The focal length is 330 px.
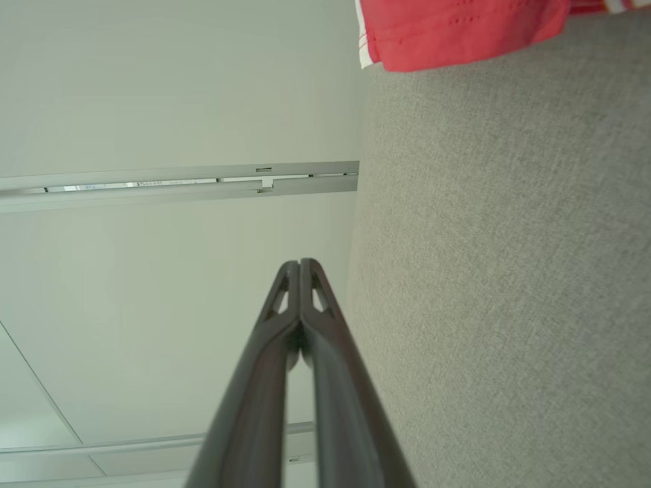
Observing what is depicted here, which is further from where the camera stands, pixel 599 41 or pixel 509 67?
pixel 509 67

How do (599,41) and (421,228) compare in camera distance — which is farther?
(421,228)

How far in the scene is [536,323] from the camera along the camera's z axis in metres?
0.156

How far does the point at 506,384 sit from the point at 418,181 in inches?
5.46

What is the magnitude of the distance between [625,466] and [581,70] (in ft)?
0.476

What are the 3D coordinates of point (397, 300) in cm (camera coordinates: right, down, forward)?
(5.8, 4.7, 28.3)

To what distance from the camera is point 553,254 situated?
0.483 ft

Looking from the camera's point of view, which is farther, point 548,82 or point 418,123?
point 418,123

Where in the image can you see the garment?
[451, 30]

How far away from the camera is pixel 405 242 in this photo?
10.52 inches

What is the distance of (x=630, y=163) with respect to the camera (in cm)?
11.8

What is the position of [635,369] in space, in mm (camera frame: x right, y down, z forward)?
(105, 43, 120)

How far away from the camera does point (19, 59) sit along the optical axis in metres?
0.472

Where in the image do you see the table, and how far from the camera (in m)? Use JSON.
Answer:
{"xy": [533, 271], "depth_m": 0.157}

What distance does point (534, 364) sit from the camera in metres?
0.159

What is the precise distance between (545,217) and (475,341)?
7.9cm

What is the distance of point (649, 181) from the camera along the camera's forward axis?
113 mm

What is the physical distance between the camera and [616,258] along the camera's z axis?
0.409ft
